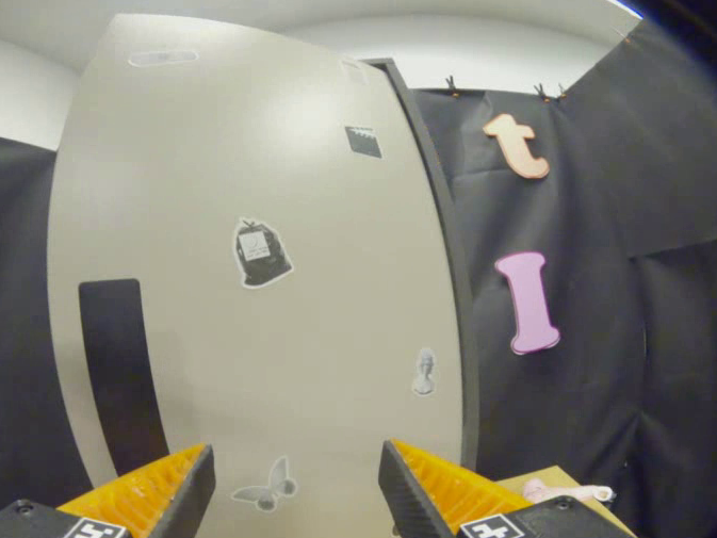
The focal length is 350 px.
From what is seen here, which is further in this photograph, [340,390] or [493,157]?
[493,157]

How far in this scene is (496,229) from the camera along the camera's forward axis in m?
0.849

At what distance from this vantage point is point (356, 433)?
228 millimetres

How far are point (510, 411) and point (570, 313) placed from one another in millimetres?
329

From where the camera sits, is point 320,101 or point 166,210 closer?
point 166,210

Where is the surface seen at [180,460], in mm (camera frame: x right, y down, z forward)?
(-70, 89, 105)

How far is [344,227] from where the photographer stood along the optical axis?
0.857 feet

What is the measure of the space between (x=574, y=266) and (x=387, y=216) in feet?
2.501

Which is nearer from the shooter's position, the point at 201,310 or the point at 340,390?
the point at 201,310

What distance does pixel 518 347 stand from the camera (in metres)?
0.786

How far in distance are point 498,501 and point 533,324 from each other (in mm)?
821

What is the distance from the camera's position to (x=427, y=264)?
316 millimetres

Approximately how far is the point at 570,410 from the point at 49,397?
56.88 inches

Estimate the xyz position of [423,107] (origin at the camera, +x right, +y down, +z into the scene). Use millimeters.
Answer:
(225, -570, 941)

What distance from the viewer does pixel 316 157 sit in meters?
0.261

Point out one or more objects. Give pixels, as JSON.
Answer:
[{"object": "black handle", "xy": [120, 376]}]

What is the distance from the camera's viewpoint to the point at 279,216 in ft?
0.741

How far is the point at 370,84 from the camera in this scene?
345 millimetres
